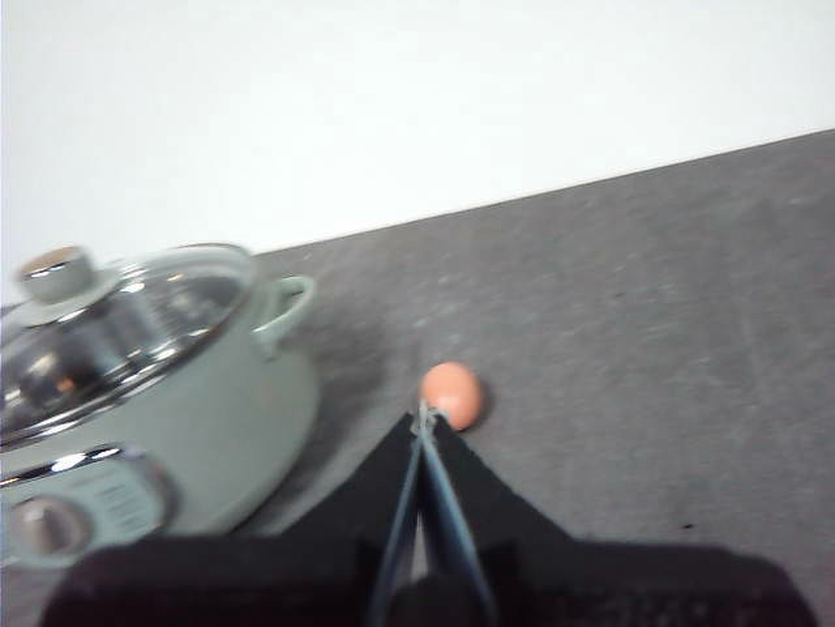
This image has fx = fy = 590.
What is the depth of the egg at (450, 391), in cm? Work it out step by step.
True size ≈ 4.8 cm
Edges: (425, 375), (481, 412)
Apparent size = √((481 − 425)² + (412 − 375)²) = 67 px
Depth = focal length × true size / apparent size = 590 × 4.8 / 67 = 42.3 cm
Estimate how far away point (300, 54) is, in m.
0.72
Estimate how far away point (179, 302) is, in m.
0.48
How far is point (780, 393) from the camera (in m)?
0.37
